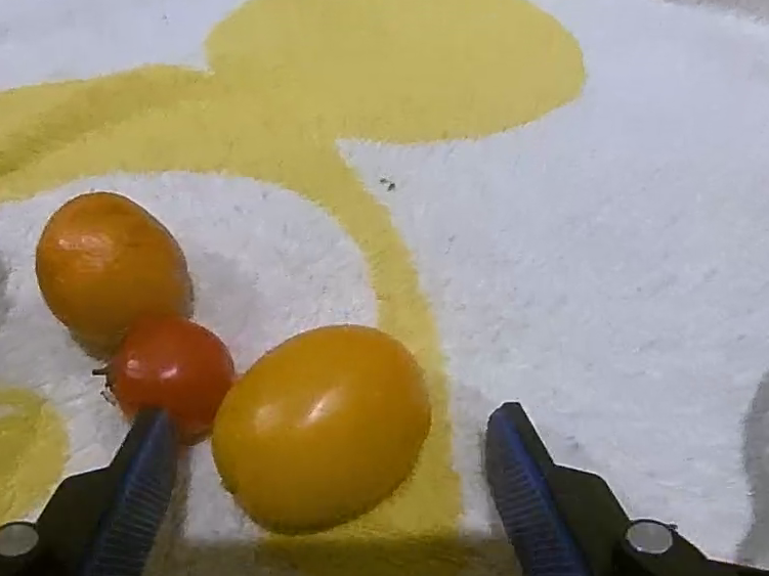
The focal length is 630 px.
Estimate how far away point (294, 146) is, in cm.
19.4
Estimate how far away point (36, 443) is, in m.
0.140
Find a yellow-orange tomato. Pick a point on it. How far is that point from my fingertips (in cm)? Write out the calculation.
Where the fingertips would meet: at (333, 432), depth ≈ 12.9 cm
Yellow-orange tomato: at (325, 426), depth ≈ 10.5 cm
Ahead = object depth − fingertip depth = 10.5 − 12.9 = -2.4 cm
Right of the fingertips ≈ -0.2 cm
Down from the fingertips ≈ -0.8 cm
Total distance = √(ahead² + right² + down²) = √((-2.4)² + (-0.2)² + (-0.8)²) = 2.5 cm
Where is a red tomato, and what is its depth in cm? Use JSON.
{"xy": [171, 365], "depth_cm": 12.7}
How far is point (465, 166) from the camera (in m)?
0.180
